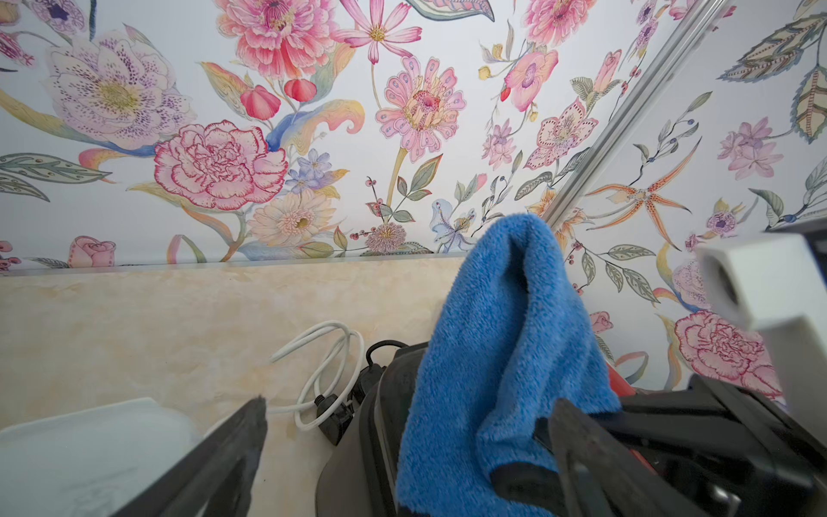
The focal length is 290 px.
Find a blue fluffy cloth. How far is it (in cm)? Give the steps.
Position in the image: (512, 354)
Opposite edges: (430, 346), (595, 412)
Apparent size = sqrt((595 - 430)^2 + (412 - 346)^2) = 178 px
Real size ≈ 8.1 cm
Depth = focal length * real size / apparent size = 290 * 8.1 / 178 = 13.2 cm
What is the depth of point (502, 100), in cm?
50.9
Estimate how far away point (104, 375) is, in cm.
31.9
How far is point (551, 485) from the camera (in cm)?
12.2
